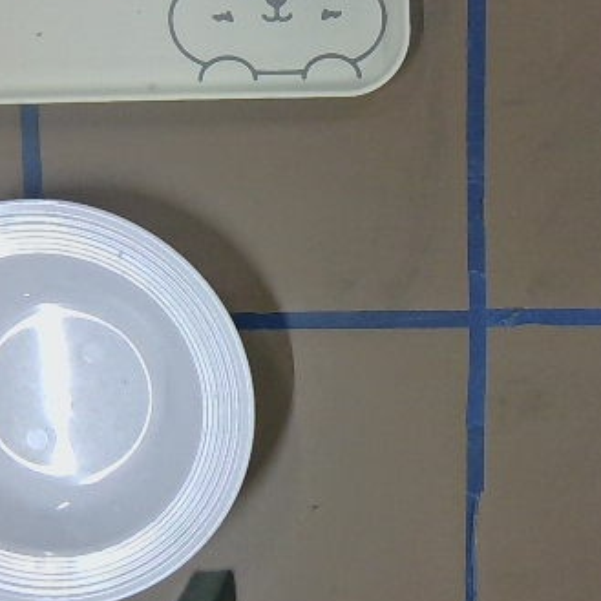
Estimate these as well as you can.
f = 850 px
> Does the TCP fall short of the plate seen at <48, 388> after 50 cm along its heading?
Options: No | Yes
No
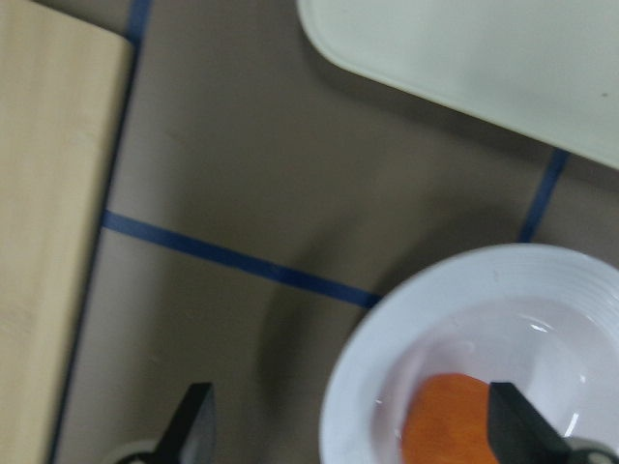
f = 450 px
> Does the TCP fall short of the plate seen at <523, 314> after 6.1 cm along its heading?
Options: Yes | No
Yes
